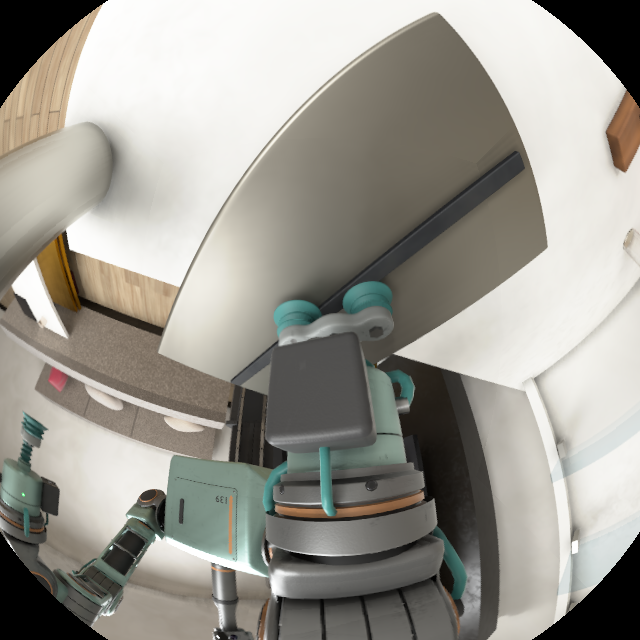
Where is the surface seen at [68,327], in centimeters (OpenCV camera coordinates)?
(-206.0, 6.1, 108.2)

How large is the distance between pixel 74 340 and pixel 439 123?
2248 mm

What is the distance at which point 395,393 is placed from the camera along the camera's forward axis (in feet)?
3.690

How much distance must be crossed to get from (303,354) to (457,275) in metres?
0.124

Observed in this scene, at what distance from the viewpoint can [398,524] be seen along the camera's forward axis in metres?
0.046

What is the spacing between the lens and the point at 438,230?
108 millimetres

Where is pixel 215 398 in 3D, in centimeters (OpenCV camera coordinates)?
(-77.8, 58.5, 153.6)

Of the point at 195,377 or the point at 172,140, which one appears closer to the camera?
the point at 172,140

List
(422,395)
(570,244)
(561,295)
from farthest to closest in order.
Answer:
(422,395) > (561,295) > (570,244)

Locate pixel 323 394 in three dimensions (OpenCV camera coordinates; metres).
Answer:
(0.001, 0.021, 0.064)

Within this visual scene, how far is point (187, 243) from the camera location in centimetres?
19.8

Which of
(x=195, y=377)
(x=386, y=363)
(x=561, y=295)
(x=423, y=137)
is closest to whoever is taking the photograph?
(x=423, y=137)

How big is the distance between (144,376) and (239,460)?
1.266 meters

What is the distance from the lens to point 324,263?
0.128 m

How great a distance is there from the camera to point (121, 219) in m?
0.162

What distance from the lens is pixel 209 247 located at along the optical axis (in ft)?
0.375

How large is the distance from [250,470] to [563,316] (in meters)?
0.768

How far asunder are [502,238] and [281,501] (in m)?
0.185

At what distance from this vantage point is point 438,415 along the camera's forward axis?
0.843 metres

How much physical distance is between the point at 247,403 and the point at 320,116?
78.5 cm

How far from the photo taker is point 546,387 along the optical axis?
0.520 meters

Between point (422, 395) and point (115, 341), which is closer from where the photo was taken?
point (422, 395)

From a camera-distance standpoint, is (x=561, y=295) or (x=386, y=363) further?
(x=386, y=363)
